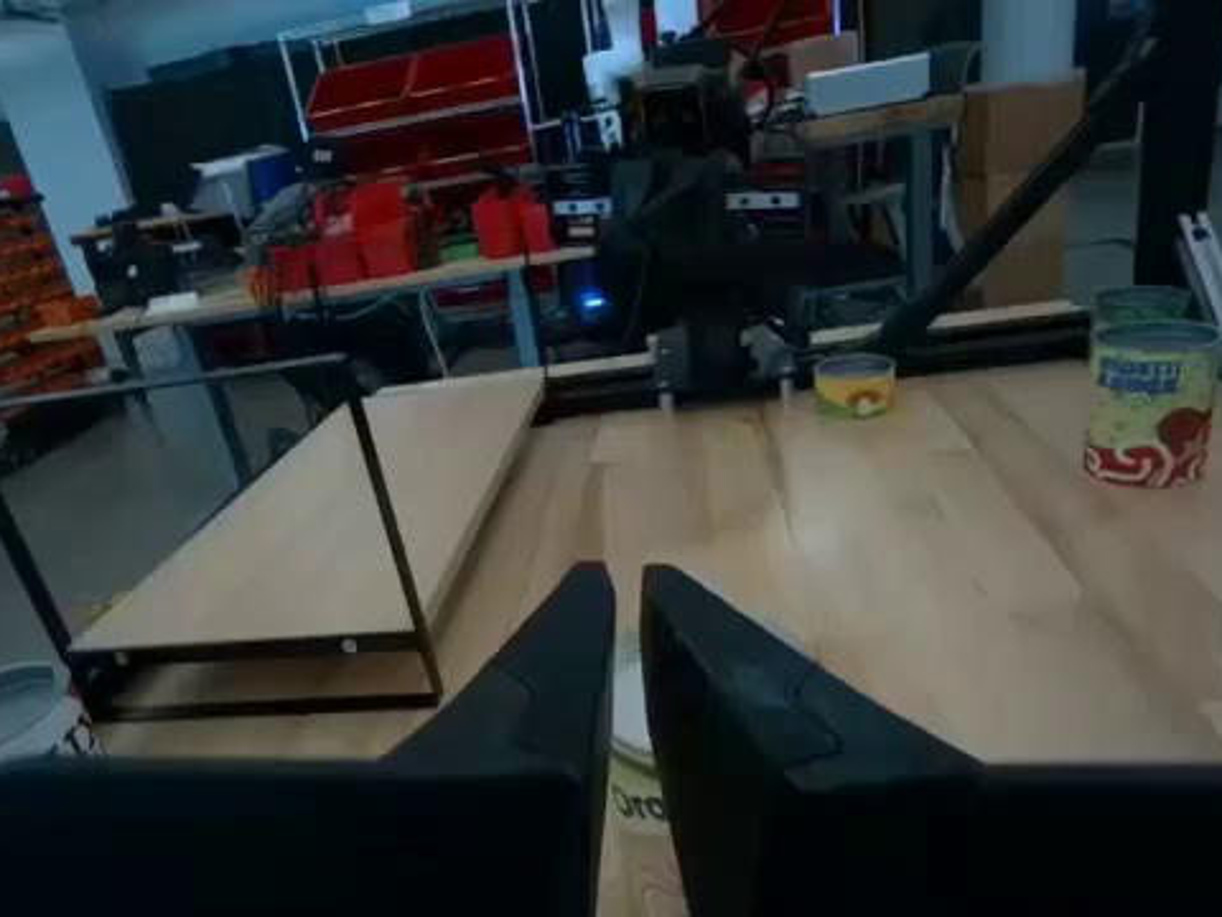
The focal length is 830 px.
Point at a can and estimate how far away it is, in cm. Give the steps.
Location: (1157, 357)
Edge pixels: (1147, 487), (1157, 322)
Apparent size = √((1157 − 1147)² + (487 − 322)²) = 165 px
True size ≈ 9.8 cm
Depth = focal length × true size / apparent size = 830 × 9.8 / 165 = 49.3 cm
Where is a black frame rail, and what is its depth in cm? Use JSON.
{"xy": [105, 671], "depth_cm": 43.7}
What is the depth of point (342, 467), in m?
0.620
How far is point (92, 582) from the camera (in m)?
2.678
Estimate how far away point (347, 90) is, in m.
4.272
